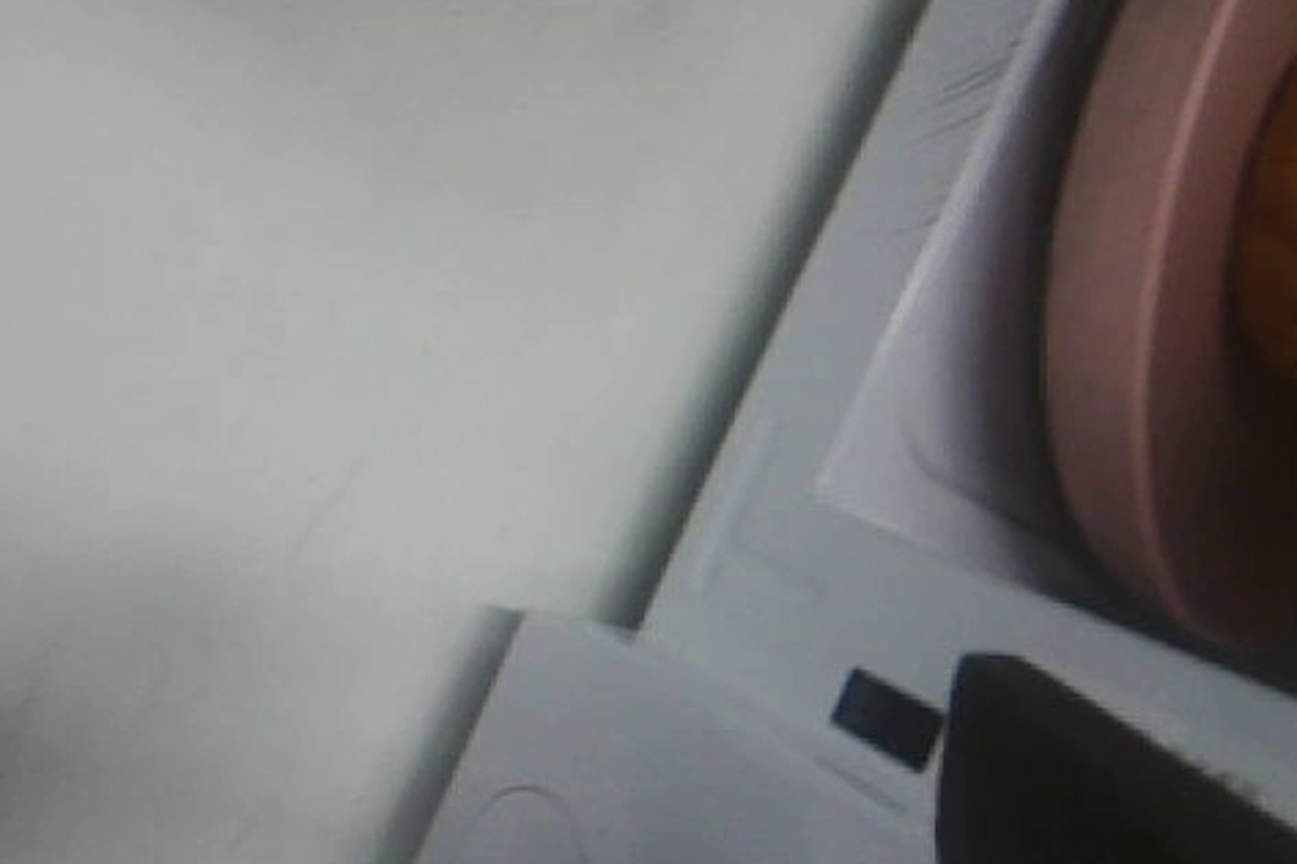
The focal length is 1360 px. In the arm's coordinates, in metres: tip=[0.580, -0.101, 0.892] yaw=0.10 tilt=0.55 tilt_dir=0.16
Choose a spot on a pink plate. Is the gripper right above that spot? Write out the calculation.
Pink plate: pixel (1202, 484)
Spot straight below the gripper: (29, 355)
Offset right in the picture ~ 0.263 m
Offset up in the picture ~ -0.059 m
Picture right, in the arm's axes = (cos(yaw), sin(yaw)) = (cos(0.10), sin(0.10)) = (0.995, 0.100)
Picture up, in the arm's axes = (-sin(yaw), cos(yaw)) = (-0.100, 0.995)
Move = offset right * picture right + offset up * picture up = 0.263 * (0.995, 0.100) + (-0.059) * (-0.100, 0.995) = (0.268, -0.032) m
Target = tip + move = (0.580, -0.101) + (0.268, -0.032) = (0.848, -0.133) m
Length of the move = sqrt(0.268**2 + (-0.032)**2) = 0.270 m
Lined up (within 0.02 m)? 0.270 >= 0.02, so no
